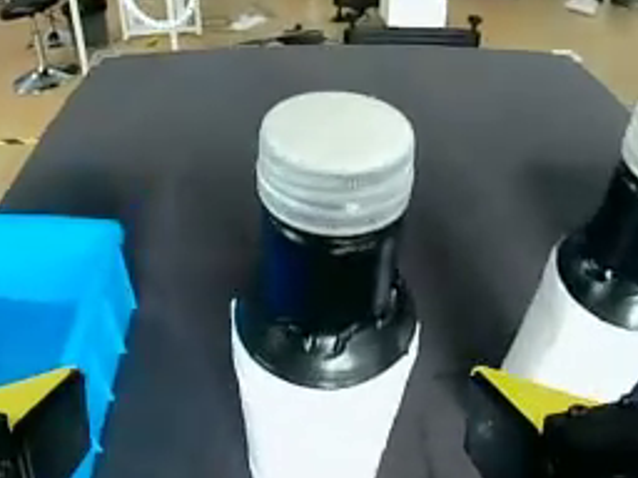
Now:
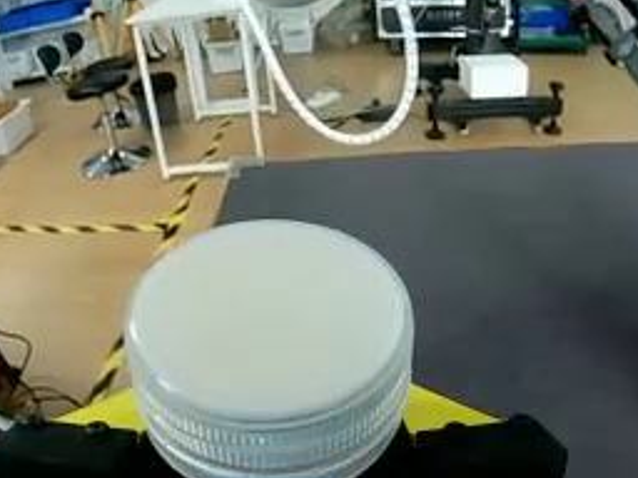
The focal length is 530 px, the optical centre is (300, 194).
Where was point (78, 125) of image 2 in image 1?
[13, 46]
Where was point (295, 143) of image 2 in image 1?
hidden
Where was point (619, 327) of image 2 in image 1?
hidden
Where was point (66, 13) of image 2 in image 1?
out of view
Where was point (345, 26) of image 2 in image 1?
out of view
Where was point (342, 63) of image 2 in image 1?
out of view
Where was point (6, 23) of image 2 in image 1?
out of view
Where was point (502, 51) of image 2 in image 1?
out of view
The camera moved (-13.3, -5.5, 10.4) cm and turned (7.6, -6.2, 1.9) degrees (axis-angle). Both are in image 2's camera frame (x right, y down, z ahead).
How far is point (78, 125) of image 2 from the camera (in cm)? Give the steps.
Match in image 1: (13, 46)
Lens distortion: too large to triangulate
Depth by eye ≈ 302.8 cm
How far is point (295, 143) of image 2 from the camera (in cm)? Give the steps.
Match in image 1: hidden, so can't triangulate
Depth by eye ≈ 251.0 cm
